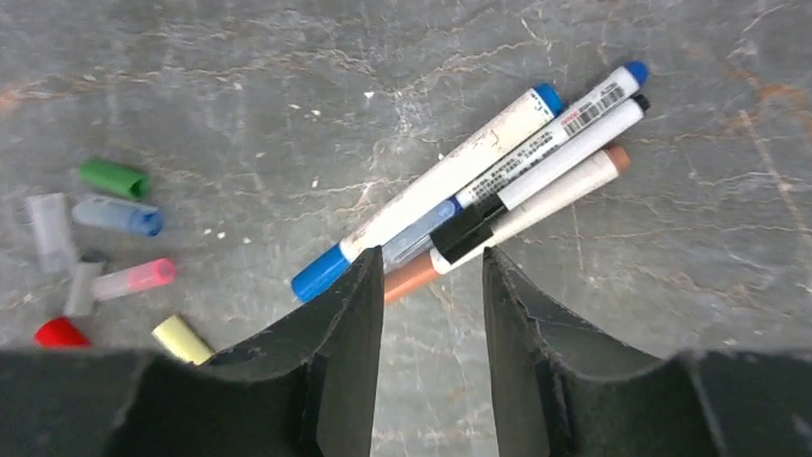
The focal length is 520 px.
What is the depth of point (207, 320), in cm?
25.9
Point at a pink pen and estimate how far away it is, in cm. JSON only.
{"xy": [154, 274], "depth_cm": 25.0}
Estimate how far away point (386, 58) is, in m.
0.23
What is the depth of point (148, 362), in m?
0.03
